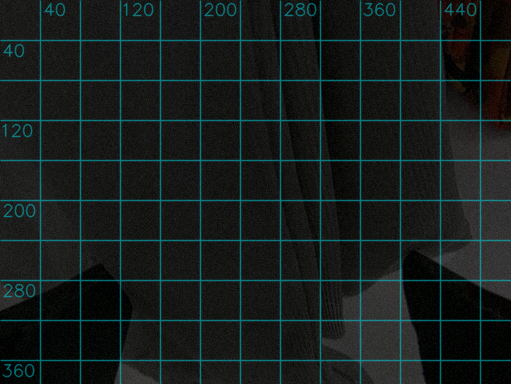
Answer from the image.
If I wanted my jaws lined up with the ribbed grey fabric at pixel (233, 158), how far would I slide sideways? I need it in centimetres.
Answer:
0.7 cm to the left
